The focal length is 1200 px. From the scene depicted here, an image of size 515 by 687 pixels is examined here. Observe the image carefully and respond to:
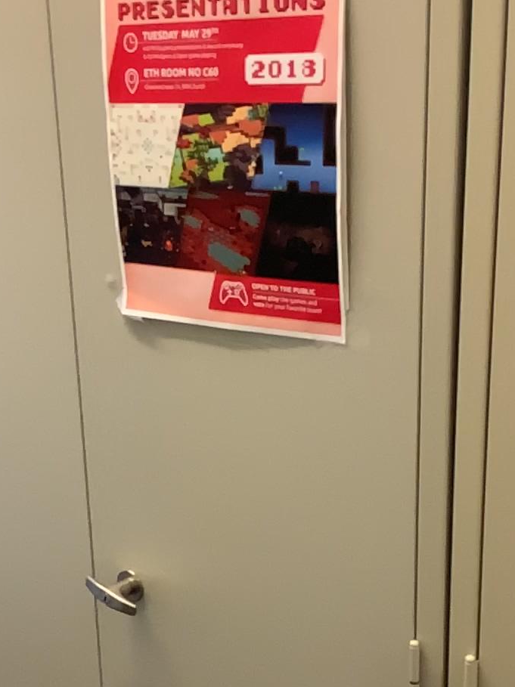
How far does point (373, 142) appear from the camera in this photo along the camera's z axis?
1.13 m

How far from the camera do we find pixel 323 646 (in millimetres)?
1291

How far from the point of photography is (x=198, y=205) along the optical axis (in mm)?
1253

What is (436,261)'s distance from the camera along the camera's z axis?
1.12 meters

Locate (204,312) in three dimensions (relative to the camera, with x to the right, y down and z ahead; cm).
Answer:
(-6, -3, 129)

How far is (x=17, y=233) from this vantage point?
1.46m

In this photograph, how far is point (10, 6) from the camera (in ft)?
4.55

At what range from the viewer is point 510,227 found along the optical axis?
107cm

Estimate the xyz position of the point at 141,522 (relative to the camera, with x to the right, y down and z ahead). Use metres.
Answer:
(-0.14, 0.21, 1.43)

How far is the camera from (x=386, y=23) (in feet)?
3.60

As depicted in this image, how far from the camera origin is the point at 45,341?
1.47 m

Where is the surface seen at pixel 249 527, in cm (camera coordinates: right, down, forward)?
(-1, 20, 132)
